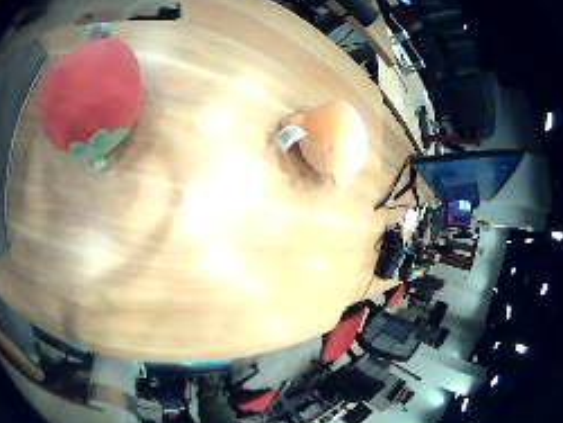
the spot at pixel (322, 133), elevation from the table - 8 cm
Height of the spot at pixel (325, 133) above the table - 8 cm
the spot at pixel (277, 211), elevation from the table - 0 cm
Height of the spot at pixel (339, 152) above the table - 9 cm
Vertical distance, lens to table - 22 cm
